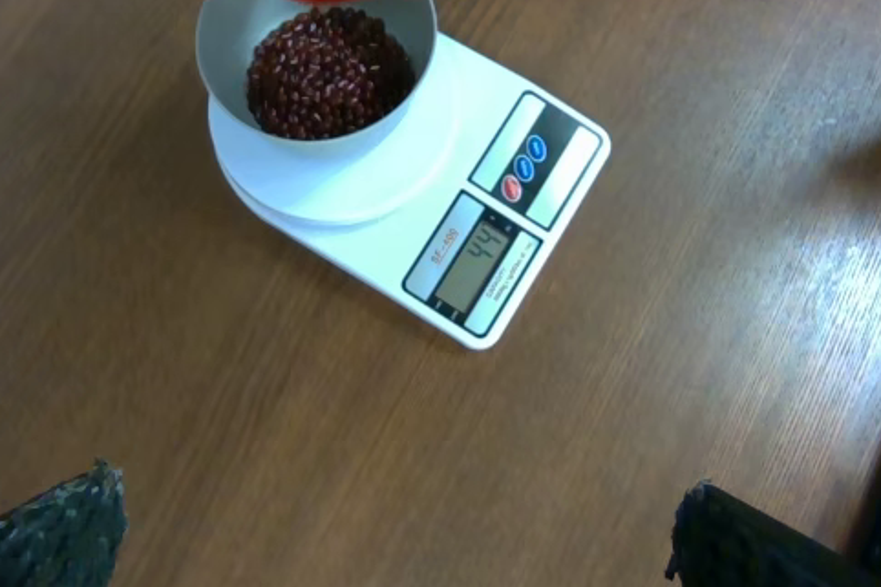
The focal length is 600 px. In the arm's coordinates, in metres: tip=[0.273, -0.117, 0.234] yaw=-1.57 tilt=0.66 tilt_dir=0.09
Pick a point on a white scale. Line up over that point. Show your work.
White scale: at (437, 213)
Going straight down, the gripper lands at: (434, 451)
Error right in the image ≈ 0.002 m
Error up in the image ≈ 0.133 m
Image right, in the arm's axes = (cos(yaw), sin(yaw)) = (cos(-1.57), sin(-1.57)) = (0.001, -1.000)
Image up, in the arm's axes = (-sin(yaw), cos(yaw)) = (1.000, 0.001)
Move = error right × image right + error up × image up = 0.002 × (0.001, -1.000) + 0.133 × (1.000, 0.001) = (0.133, -0.002) m
Target = tip + move = (0.273, -0.117) + (0.133, -0.002) = (0.406, -0.119) m
Length of the move = √(0.133² + (-0.002)²) = 0.133 m
Lined up before the move (within 0.02 m)? 0.133 ≥ 0.02, so no
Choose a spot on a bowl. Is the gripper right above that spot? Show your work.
Bowl: at (247, 8)
Going straight down, the gripper lands at: (434, 451)
Error right in the image ≈ -0.101 m
Error up in the image ≈ 0.234 m
Image right, in the arm's axes = (cos(yaw), sin(yaw)) = (cos(-1.57), sin(-1.57)) = (0.001, -1.000)
Image up, in the arm's axes = (-sin(yaw), cos(yaw)) = (1.000, 0.001)
Move = error right × image right + error up × image up = -0.101 × (0.001, -1.000) + 0.234 × (1.000, 0.001) = (0.234, 0.101) m
Target = tip + move = (0.273, -0.117) + (0.234, 0.101) = (0.507, -0.016) m
Length of the move = √(0.234² + 0.101²) = 0.255 m
Lined up (within 0.02 m)? 0.255 ≥ 0.02, so no
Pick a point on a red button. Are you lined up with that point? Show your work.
Red button: at (510, 185)
Going straight down, the gripper lands at: (434, 451)
Error right in the image ≈ 0.044 m
Error up in the image ≈ 0.151 m
Image right, in the arm's axes = (cos(yaw), sin(yaw)) = (cos(-1.57), sin(-1.57)) = (0.001, -1.000)
Image up, in the arm's axes = (-sin(yaw), cos(yaw)) = (1.000, 0.001)
Move = error right × image right + error up × image up = 0.044 × (0.001, -1.000) + 0.151 × (1.000, 0.001) = (0.151, -0.044) m
Target = tip + move = (0.273, -0.117) + (0.151, -0.044) = (0.424, -0.161) m
Length of the move = √(0.151² + (-0.044)²) = 0.157 m
Lined up (within 0.02 m)? 0.157 ≥ 0.02, so no
